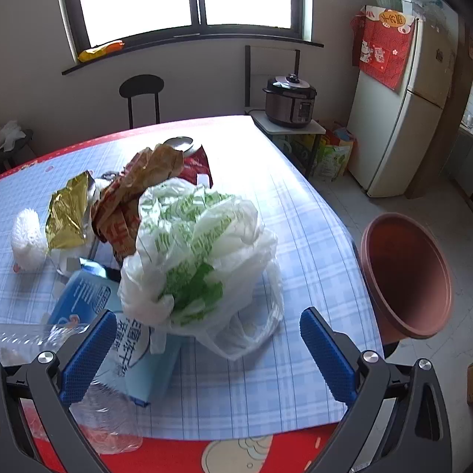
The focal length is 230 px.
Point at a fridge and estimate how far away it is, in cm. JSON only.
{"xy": [385, 165], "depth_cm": 103.9}
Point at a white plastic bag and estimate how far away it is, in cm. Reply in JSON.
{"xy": [204, 249], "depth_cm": 20.0}
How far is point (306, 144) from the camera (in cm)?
128.5
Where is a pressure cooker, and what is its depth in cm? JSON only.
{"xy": [290, 96], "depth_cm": 88.6}
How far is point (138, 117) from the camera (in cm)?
118.1
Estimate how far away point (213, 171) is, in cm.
39.8
